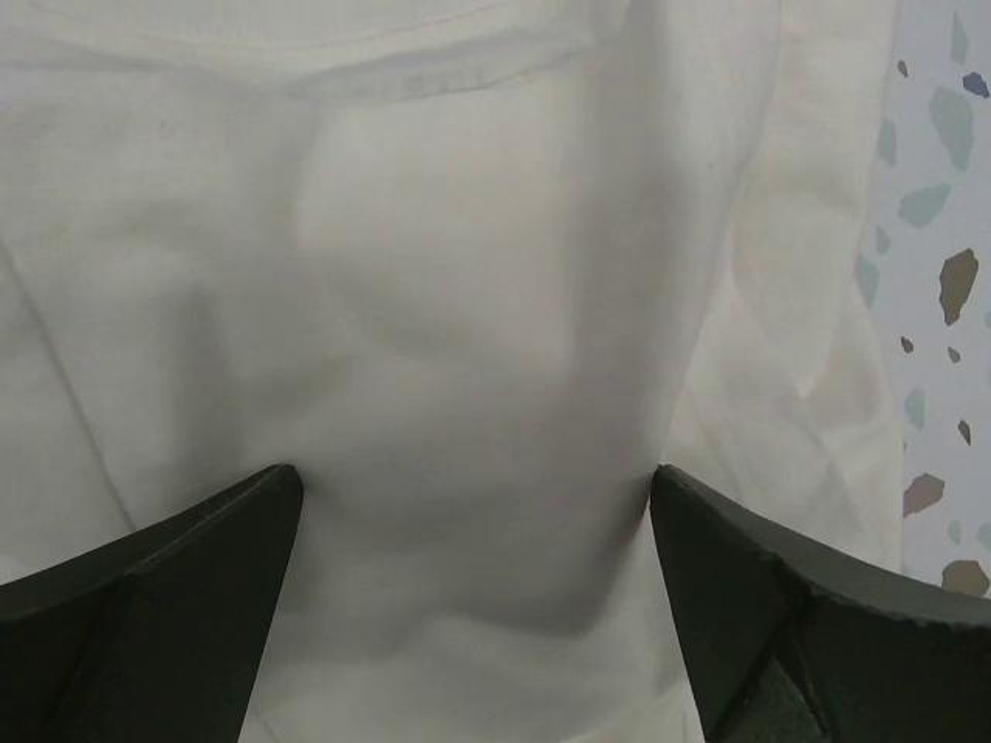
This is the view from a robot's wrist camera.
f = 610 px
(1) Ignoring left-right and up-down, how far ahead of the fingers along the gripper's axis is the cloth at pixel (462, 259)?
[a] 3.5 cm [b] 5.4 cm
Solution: a
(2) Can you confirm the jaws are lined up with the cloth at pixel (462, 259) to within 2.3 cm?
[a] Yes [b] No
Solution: b
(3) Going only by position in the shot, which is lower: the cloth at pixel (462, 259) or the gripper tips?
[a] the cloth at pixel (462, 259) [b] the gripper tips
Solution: b
